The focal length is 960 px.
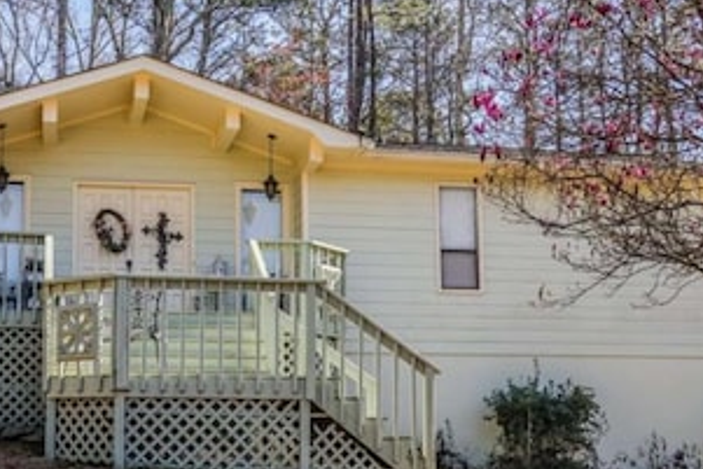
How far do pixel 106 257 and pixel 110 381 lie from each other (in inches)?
133

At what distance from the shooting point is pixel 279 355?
8706 millimetres

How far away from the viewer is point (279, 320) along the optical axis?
8.79 metres

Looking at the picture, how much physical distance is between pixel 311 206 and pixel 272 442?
153 inches

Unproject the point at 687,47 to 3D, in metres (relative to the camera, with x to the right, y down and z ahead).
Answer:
(1.98, -1.09, 6.19)

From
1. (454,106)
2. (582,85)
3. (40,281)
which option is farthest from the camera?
(454,106)

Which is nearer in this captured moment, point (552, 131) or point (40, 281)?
point (552, 131)

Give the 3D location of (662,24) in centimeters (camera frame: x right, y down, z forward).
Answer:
(180, -121, 610)

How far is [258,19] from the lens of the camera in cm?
2130

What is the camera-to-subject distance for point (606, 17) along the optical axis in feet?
19.9

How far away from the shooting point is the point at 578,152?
6.80 meters

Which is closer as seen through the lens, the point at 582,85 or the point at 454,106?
the point at 582,85

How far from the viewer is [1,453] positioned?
341 inches

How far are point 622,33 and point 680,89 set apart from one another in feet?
1.55

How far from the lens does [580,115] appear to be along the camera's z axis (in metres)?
6.91

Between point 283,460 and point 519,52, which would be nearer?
point 519,52

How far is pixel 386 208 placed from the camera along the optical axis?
12.2m

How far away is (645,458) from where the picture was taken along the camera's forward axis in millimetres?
12453

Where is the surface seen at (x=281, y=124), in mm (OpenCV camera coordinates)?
(-836, -1267, 11410)

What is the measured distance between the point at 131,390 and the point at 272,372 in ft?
4.22

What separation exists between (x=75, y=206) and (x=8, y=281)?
1.73 metres

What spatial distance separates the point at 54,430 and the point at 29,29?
15.0 m

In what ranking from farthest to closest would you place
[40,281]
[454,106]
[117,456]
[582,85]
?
[454,106] → [40,281] → [117,456] → [582,85]
